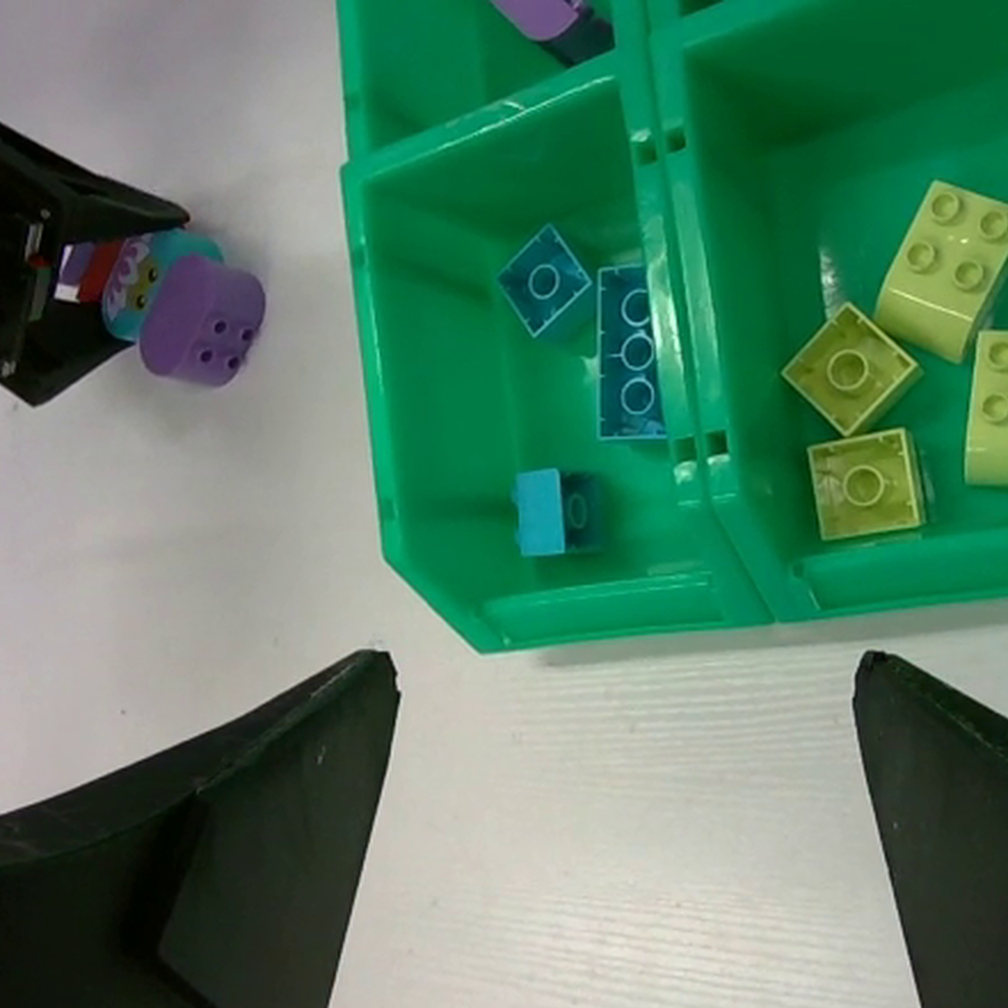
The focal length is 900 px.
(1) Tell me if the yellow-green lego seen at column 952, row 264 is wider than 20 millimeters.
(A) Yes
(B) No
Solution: (A)
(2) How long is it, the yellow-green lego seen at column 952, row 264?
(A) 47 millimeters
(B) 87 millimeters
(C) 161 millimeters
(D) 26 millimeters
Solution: (A)
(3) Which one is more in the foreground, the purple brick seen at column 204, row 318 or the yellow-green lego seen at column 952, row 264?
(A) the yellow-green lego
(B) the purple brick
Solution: (A)
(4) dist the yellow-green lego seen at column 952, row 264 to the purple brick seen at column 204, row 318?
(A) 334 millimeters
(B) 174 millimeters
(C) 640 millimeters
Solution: (A)
